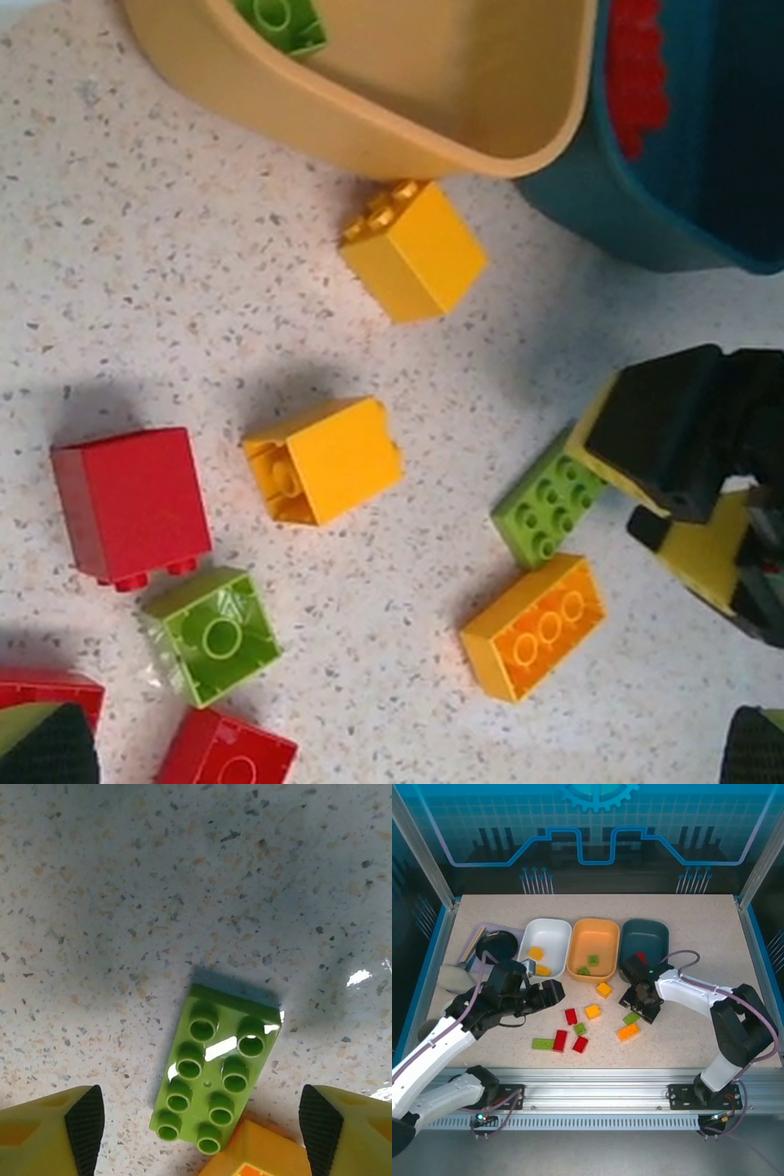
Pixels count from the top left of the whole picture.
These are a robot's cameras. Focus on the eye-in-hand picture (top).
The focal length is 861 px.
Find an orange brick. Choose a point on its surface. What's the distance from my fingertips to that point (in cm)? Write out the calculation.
Where the fingertips would meet: at (407, 749), depth ~ 9.3 cm
Orange brick: at (534, 625), depth ~ 35.1 cm
Forward = object depth - fingertip depth = 35.1 - 9.3 = 25.8 cm
Right of the fingertips ~ 5.5 cm
Down from the fingertips ~ 4.4 cm
Distance = sqrt(forward**2 + right**2 + down**2) = sqrt(25.8**2 + 5.5**2 + 4.4**2) = 26.7 cm
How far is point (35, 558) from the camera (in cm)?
25.4
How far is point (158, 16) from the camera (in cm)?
25.0
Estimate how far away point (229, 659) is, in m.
0.270
